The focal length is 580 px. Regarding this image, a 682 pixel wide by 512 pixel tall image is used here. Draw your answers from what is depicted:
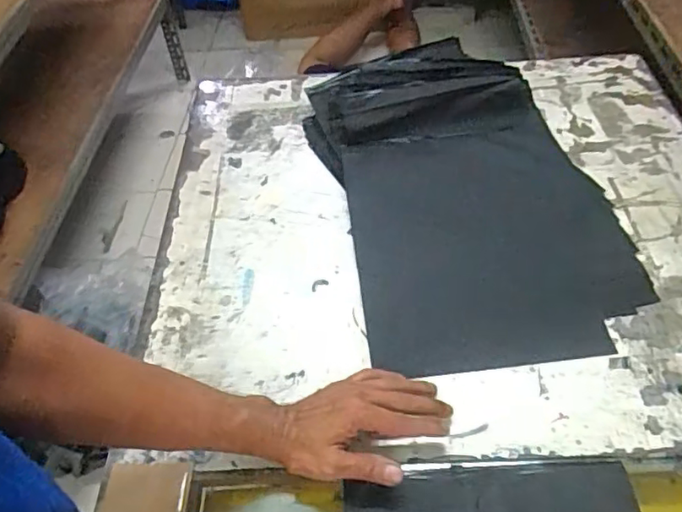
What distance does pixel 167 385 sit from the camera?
0.463m

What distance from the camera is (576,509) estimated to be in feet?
1.593

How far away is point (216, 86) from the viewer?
2.999 ft

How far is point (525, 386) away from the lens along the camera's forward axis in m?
0.565

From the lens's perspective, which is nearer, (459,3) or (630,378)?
(630,378)

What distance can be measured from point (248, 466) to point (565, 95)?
675 mm

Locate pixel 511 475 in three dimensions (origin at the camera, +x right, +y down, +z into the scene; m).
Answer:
(0.151, 0.194, 0.510)

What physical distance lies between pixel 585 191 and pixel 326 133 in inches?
13.69

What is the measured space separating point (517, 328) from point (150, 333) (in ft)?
1.288

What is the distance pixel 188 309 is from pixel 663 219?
22.27 inches

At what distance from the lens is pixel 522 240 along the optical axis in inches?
26.26

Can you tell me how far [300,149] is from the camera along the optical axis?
807 mm

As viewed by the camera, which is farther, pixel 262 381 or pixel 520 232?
pixel 520 232

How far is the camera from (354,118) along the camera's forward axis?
78.0 cm

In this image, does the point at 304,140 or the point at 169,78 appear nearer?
the point at 304,140

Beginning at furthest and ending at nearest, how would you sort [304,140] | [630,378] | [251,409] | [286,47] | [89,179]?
[286,47], [89,179], [304,140], [630,378], [251,409]

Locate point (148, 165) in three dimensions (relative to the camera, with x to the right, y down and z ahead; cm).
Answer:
(-65.2, -30.7, 194.5)

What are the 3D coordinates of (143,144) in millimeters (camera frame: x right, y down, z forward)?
(-686, -389, 2002)

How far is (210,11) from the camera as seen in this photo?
241.3 centimetres

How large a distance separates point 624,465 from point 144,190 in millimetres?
1694

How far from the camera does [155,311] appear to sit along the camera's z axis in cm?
64.5

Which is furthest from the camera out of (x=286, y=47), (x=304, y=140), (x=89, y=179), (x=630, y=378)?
(x=286, y=47)

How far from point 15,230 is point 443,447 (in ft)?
4.035
